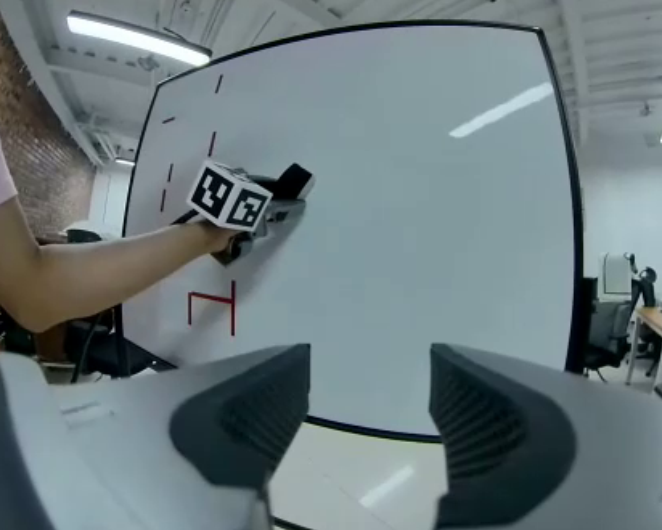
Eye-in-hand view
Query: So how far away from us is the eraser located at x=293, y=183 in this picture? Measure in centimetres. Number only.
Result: 44.2
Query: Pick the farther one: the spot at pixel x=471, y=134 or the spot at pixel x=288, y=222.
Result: spot at pixel x=288, y=222
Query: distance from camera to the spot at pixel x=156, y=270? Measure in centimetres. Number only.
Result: 29.4
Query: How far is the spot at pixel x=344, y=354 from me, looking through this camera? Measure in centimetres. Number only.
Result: 45.0
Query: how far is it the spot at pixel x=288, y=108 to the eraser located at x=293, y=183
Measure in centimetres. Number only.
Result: 20.3
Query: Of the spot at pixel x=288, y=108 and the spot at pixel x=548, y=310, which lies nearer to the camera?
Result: spot at pixel x=548, y=310
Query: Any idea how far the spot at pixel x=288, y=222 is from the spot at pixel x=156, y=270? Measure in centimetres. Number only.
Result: 25.4
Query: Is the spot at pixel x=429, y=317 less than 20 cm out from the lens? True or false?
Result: False
